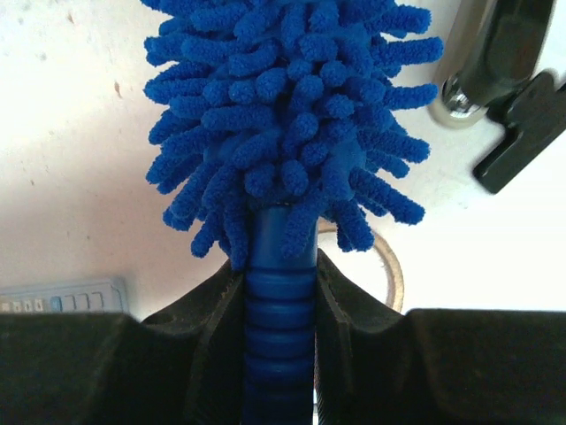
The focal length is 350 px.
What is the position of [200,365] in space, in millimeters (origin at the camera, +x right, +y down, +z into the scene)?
(-14, 25, 57)

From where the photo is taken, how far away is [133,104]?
24.9cm

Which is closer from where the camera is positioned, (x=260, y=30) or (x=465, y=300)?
(x=260, y=30)

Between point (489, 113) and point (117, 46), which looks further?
point (117, 46)

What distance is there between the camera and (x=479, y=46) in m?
0.173

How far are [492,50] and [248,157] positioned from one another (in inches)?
5.72

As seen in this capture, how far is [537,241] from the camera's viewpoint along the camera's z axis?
0.742ft

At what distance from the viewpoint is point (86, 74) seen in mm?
251

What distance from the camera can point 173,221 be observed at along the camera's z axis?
116 millimetres

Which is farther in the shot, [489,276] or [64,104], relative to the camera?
[64,104]

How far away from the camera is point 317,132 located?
10.5cm

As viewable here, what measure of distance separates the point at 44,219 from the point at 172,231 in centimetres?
10.1

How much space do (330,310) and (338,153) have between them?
0.048 m

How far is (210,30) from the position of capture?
0.112 metres

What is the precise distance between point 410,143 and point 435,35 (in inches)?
6.41

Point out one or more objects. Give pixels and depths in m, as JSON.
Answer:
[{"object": "ribbed blue handle", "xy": [281, 336], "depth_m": 0.109}]

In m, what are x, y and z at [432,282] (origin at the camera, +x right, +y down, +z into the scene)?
(0.101, 0.047, 0.234)

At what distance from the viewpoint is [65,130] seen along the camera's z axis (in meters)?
0.255
